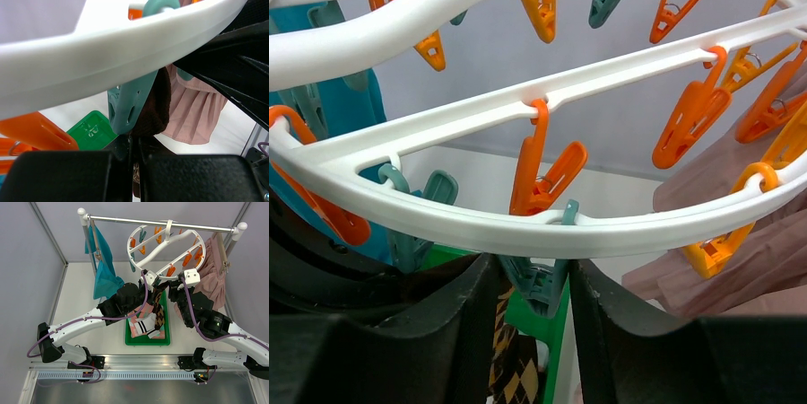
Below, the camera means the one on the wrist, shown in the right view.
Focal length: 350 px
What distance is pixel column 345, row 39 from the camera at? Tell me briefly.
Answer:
About 15.2 cm.
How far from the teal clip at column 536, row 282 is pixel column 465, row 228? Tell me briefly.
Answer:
Around 5.1 cm.
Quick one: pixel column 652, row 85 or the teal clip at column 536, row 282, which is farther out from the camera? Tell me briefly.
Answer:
Pixel column 652, row 85.
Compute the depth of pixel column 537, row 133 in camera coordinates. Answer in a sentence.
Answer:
It's roughly 14.5 cm from the lens.
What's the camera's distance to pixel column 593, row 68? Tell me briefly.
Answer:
Around 15.2 cm.
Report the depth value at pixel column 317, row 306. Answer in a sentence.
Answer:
Pixel column 317, row 306 sits about 12.0 cm away.
